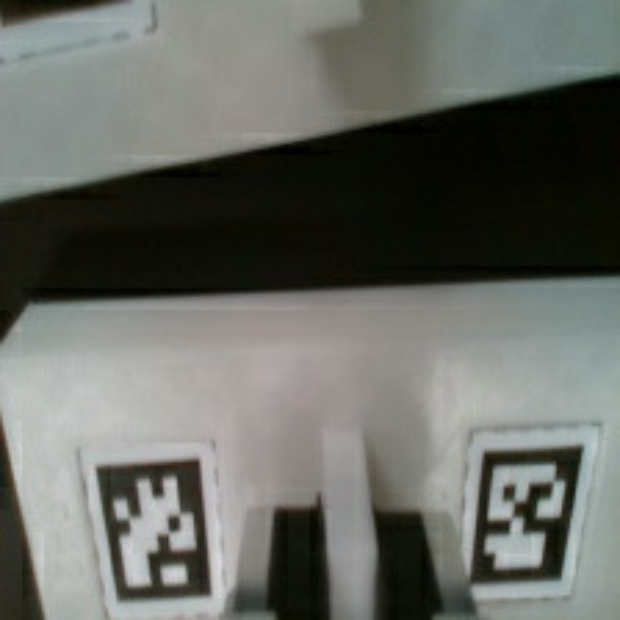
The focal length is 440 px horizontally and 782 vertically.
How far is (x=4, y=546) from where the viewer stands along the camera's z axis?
105 millimetres

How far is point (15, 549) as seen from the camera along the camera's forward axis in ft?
0.347
